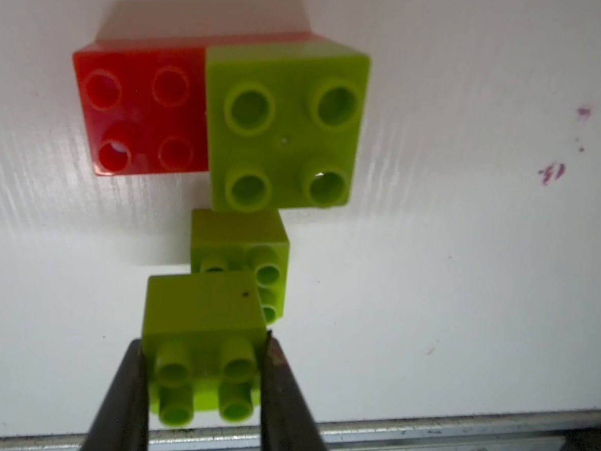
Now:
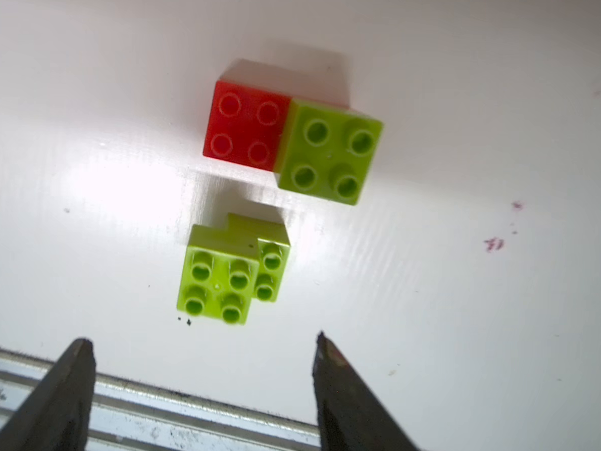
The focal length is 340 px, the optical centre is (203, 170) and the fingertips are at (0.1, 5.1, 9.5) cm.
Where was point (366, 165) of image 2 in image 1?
[352, 142]
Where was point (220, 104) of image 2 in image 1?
[88, 93]
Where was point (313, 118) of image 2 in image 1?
[238, 84]
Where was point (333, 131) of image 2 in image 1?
[277, 98]
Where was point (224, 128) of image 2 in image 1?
[108, 130]
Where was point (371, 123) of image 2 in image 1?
[348, 64]
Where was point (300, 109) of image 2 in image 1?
[214, 72]
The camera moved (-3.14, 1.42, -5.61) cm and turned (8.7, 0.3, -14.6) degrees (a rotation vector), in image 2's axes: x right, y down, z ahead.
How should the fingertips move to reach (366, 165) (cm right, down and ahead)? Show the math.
In image 1: (352, 142)
Lens distortion: small
Corrected for the turn = (352, 142) rotated by (-8.7, -0.3, 14.6) degrees = (347, 232)
Disparity in y = 232 - 165 = 67 px
Pixels from centre = 232 - 170 = 62 px
Depth = (focal length * move down - pixels from centre * move ahead) / disparity = (340 * 1.42 - 62 * (-5.61)) / 67 = (482.8 - (-347.82)) / 67 = 830.62 / 67 = 12.4 cm
Right of the camera = (x - centre x) * depth / focal length = (366 - 203) * 12.4 / 340 = 5.9 cm
Down from the camera = (y - centre y) * depth / focal length = (165 - 170) * 12.4 / 340 = -0.2 cm
From the fingertips = (right, down, depth) - fingertips = (5.9, -0.2, 12.4) - (0.1, 5.1, 9.5) = (5.8, -5.3, 2.9) cm
Is that point where the fingertips would close? no
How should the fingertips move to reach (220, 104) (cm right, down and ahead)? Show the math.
In image 1: (88, 93)
Lens distortion: small
Corrected for the turn = (88, 93) rotated by (-8.7, -0.3, 14.6) degrees = (105, 119)
Disparity in x = 105 - 220 = -115 px
Pixels from centre = 105 - 203 = -98 px
Depth = (focal length * move right - pixels from centre * move ahead) / disparity = (340 * (-3.14) - (-98) * (-5.61)) / (-115) = (-1067.6 - 549.78) / (-115) = -1617.38 / (-115) = 14.1 cm
Right of the camera: about 0.7 cm
Down from the camera: about -2.5 cm
From the fingertips = (right, down, depth) - fingertips = (0.7, -2.5, 14.1) - (0.1, 5.1, 9.5) = (0.6, -7.6, 4.6) cm
Is that point where the fingertips would close? no
